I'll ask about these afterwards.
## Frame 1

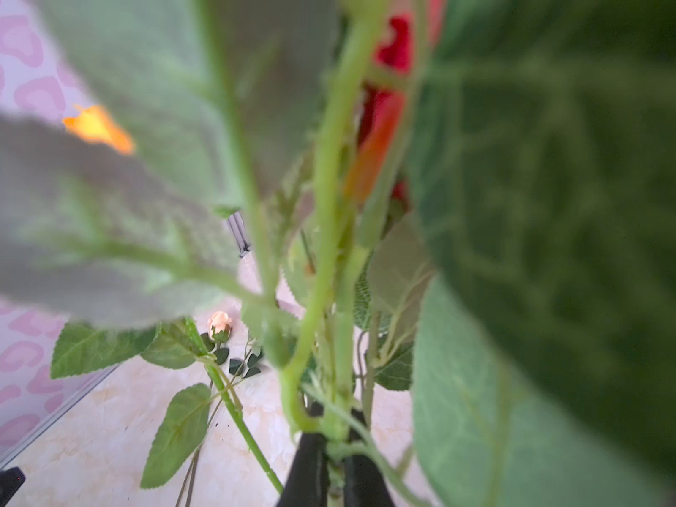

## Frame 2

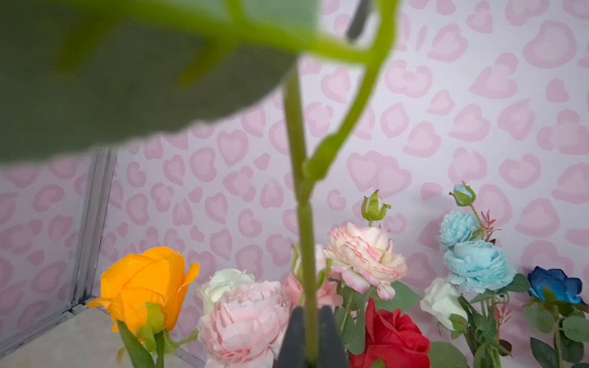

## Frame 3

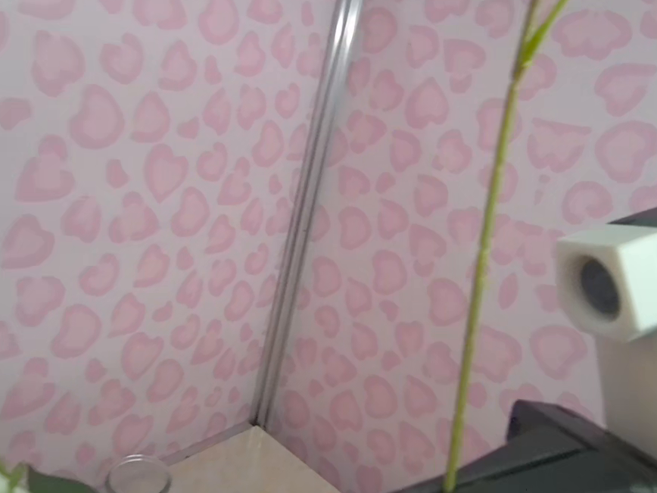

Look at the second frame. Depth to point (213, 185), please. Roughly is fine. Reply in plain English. Relative to the camera, point (213, 185) sits at a depth of 65 cm.
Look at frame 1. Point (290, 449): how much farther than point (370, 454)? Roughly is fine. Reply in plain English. Seen from the camera, point (290, 449) lies further off than point (370, 454) by about 35 cm.
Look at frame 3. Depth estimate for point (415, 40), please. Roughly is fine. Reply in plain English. The range from the camera to point (415, 40) is 82 cm.
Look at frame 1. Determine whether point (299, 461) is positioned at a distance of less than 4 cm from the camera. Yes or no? no
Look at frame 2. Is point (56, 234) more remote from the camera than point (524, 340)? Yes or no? yes
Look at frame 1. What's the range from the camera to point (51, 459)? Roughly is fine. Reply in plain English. The depth of point (51, 459) is 45 cm.
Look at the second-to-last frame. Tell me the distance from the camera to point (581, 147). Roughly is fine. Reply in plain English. Looking through the camera, point (581, 147) is about 44 cm away.
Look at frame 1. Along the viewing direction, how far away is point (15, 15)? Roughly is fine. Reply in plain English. From where the picture was taken, point (15, 15) is about 43 cm away.
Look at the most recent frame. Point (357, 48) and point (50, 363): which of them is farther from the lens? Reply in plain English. Of point (357, 48) and point (50, 363), the one farther from the camera is point (357, 48).
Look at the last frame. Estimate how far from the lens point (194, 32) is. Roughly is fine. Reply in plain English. The estimated depth of point (194, 32) from the camera is 68 cm.
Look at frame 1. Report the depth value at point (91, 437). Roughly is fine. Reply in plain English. The camera's distance to point (91, 437) comes out to 47 cm.
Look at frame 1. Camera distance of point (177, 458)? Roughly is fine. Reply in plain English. From the lens, point (177, 458) is about 13 cm away.
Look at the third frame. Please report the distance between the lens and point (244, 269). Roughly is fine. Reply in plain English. Point (244, 269) sits 88 cm from the camera.
